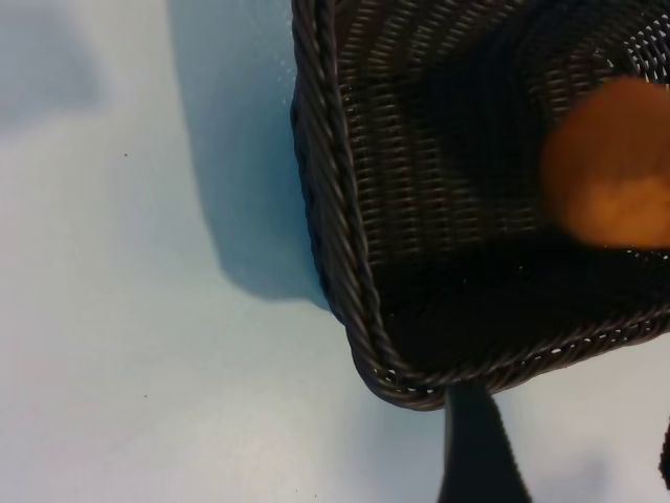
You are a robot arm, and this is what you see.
Please report the distance between the lens and point [564, 432]. (Unit: centimetres) Digits only.
25.1
distance from camera to point [527, 75] in centimetres? Digits only.
21.7
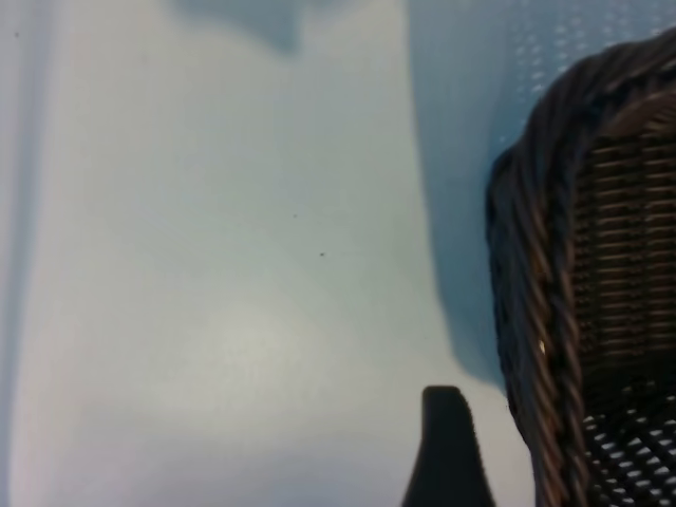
Please report the distance between the lens and point [606, 244]. (Unit: centimetres) Digits only.
26.3
distance from camera to point [310, 49] in centimetres? Digits only.
22.9
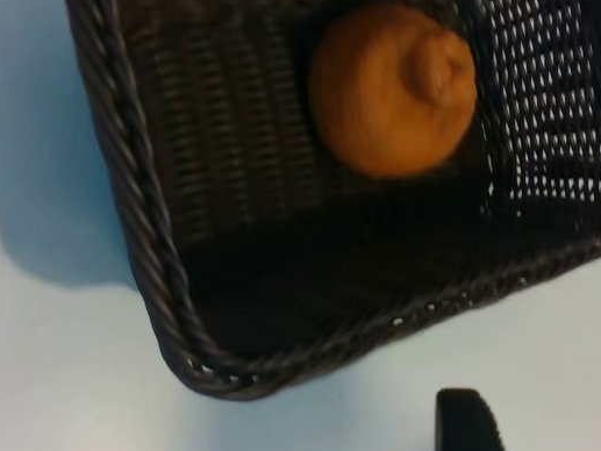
Please report the distance between the lens and point [220, 407]. (Unit: centimetres) Digits only.
20.8
distance from camera to point [587, 379] in centimetres? Digits only.
30.9
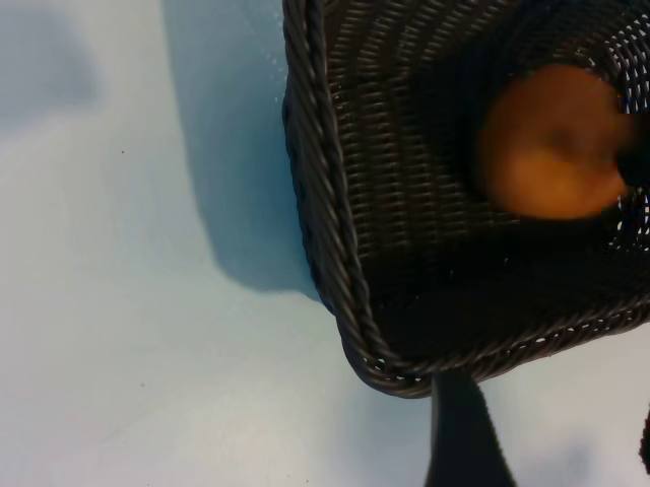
Please report the distance between the lens and point [529, 47]. (Unit: centimetres) Digits only.
21.4
distance from camera to point [387, 136] in centimetres? Digits only.
19.9
